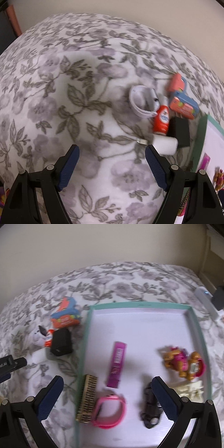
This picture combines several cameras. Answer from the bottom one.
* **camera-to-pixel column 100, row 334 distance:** 21.6 cm
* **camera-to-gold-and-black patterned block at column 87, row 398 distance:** 13.7 cm
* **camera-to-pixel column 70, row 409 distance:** 15.2 cm
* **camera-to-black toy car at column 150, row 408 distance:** 12.0 cm
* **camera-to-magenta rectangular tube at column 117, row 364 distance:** 17.1 cm
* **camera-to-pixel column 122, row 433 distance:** 12.0 cm
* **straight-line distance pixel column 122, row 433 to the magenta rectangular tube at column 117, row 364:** 12.3 cm
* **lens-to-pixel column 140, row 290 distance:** 27.1 cm
